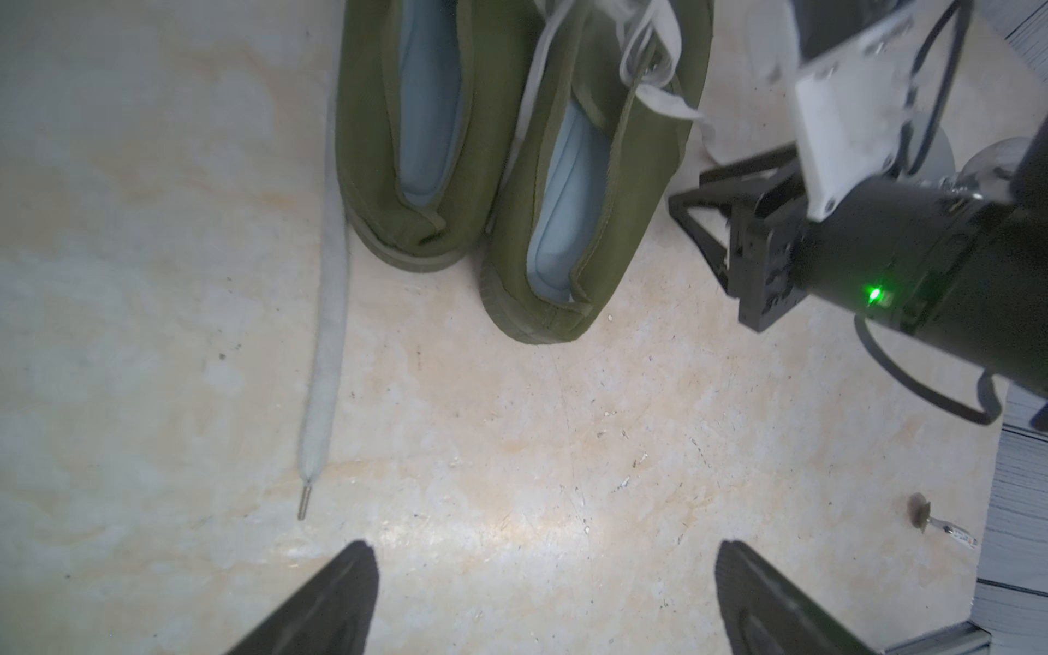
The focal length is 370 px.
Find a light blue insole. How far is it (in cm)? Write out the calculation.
Location: (576, 176)
Edge pixels: (546, 298), (591, 123)
Span in pixels = √((591 − 546)² + (298 − 123)²) = 181 px
True span ≈ 8.9 cm
Distance from the camera = focal length × true span ÷ span in pixels = 370 × 8.9 ÷ 181 = 18.2 cm
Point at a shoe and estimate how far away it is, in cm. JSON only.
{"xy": [606, 119], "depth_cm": 18.6}
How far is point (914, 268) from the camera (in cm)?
14.1
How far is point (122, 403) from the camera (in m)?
0.163
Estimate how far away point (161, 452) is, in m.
0.169
